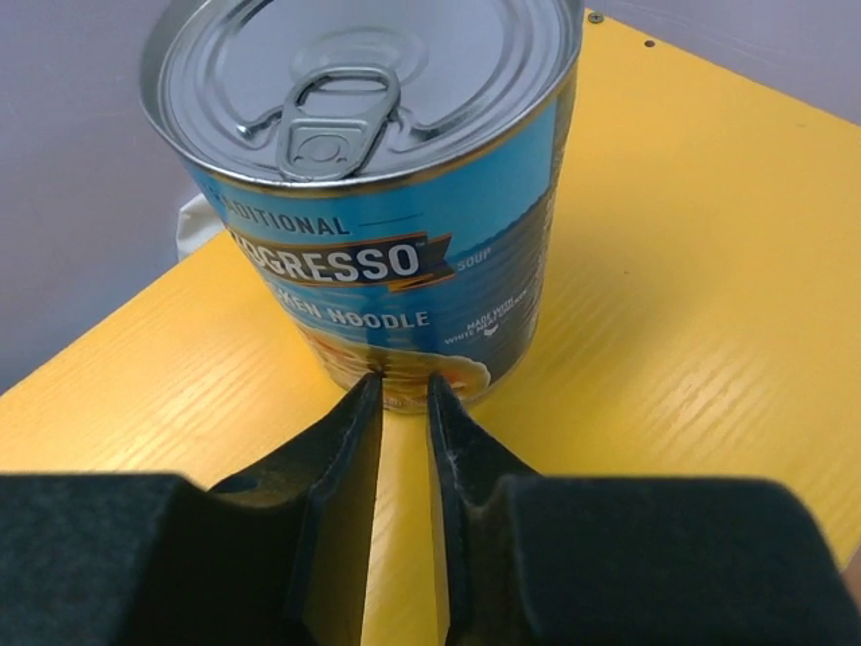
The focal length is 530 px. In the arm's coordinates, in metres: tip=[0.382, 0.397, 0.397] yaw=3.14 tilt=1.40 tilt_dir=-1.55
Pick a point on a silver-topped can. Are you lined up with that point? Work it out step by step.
Silver-topped can: at (371, 144)
Spot straight below the gripper: (404, 388)
Gap right in the image ~ 0.006 m (measured parallel to the ground, though from here the point appears left of the landing spot)
Gap up in the image ~ 0.005 m
Image right, in the arm's axes = (cos(yaw), sin(yaw)) = (cos(3.14), sin(3.14)) = (-1.000, 0.002)
Image up, in the arm's axes = (-sin(yaw), cos(yaw)) = (-0.002, -1.000)
Move = gap right * image right + gap up * image up = 0.006 * (-1.000, 0.002) + 0.005 * (-0.002, -1.000) = (-0.006, -0.005) m
Goal = tip + move = (0.382, 0.397) + (-0.006, -0.005) = (0.376, 0.392) m
Length of the move = sqrt((-0.006)**2 + (-0.005)**2) = 0.008 m
Lined up (within 0.02 m)? 0.008 < 0.02, so yes
